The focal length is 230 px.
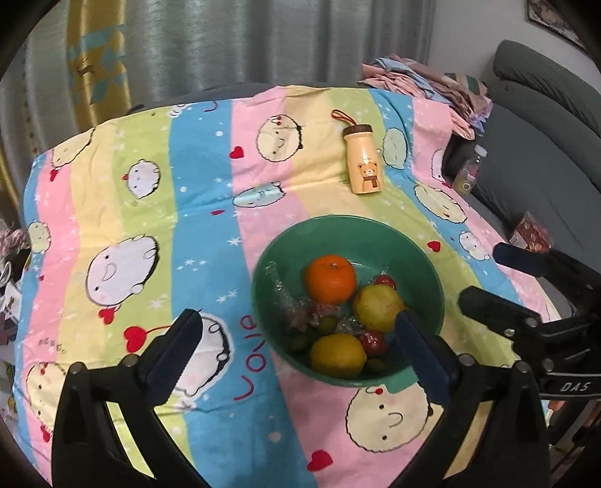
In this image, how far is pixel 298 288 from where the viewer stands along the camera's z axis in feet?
0.937

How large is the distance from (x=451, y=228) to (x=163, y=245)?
22.49 inches

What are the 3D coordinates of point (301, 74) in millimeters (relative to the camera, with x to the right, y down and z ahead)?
(-2, -674, 723)

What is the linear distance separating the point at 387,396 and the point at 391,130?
1.801 ft

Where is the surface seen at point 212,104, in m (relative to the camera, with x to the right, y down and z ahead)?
(-0.176, -0.277, 0.367)

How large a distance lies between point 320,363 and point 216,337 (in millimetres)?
131

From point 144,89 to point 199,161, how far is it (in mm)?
516

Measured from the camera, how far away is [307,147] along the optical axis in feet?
1.419

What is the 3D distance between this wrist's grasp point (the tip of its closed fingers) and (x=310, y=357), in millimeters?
120

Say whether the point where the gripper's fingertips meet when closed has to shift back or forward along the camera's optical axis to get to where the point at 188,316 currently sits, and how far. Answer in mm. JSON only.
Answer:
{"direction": "back", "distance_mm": 35}

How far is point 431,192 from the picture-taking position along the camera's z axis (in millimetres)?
518

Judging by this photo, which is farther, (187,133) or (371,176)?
(371,176)

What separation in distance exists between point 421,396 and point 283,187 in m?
0.443

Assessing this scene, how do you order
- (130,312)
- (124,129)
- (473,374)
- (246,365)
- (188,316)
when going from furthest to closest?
(124,129) > (130,312) > (246,365) > (188,316) > (473,374)

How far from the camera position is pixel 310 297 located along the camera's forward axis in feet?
0.908

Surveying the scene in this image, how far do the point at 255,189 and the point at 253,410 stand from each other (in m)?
0.384

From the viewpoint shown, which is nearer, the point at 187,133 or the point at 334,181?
the point at 187,133

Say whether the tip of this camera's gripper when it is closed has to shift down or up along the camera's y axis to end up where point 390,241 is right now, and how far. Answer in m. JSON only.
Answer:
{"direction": "up", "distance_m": 0.041}

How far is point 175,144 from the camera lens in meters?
0.350

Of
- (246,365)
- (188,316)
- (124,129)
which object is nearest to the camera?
(188,316)

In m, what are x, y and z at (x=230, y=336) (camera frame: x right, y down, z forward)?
(-0.085, 0.109, 0.254)

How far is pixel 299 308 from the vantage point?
0.847 feet

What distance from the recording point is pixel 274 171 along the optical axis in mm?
428

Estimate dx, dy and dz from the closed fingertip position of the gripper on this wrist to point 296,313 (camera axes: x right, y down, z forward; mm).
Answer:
(-6, 41, 119)

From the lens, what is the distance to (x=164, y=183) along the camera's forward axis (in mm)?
375

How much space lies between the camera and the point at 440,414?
0.583 ft

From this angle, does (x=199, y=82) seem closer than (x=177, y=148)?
No
